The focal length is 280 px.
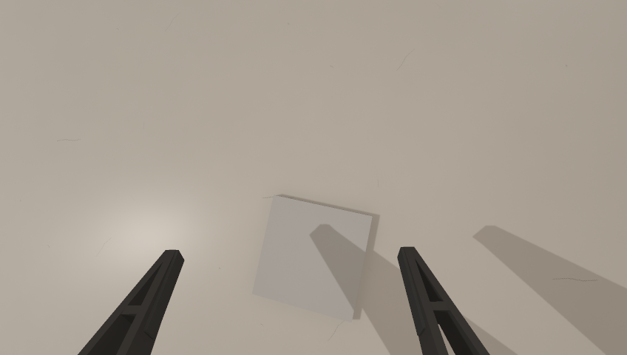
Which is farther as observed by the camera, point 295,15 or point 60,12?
point 60,12

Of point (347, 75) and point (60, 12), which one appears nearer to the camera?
point (347, 75)

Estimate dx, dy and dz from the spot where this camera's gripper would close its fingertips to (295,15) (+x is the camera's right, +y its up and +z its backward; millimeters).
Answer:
(-2, 129, -63)

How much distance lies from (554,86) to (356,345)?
168 mm

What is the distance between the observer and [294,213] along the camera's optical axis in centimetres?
15.6

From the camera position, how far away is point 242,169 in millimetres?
168

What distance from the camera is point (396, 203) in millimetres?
151

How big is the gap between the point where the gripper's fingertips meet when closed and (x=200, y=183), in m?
0.090

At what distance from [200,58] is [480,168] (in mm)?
178

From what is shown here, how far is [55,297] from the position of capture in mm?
180

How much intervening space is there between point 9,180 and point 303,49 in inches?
8.71

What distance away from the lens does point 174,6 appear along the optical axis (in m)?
0.188

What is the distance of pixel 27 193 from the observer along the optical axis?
0.192 meters

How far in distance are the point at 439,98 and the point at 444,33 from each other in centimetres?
3.7

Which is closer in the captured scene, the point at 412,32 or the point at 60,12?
the point at 412,32

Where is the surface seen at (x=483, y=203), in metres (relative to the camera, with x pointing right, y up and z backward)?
(0.087, -0.013, -0.144)

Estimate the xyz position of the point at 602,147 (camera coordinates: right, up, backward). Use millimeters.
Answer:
(142, 15, -138)

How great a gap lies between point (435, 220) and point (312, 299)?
3.02 inches

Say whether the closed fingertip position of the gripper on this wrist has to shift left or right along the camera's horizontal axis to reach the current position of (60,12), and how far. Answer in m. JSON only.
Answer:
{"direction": "left", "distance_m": 0.173}

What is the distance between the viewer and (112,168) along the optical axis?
0.183 m

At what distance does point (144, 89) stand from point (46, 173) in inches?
3.49

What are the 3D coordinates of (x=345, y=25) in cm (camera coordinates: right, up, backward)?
(1.9, 9.0, -16.7)

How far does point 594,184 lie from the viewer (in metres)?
0.137

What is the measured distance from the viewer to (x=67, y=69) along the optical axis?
197mm
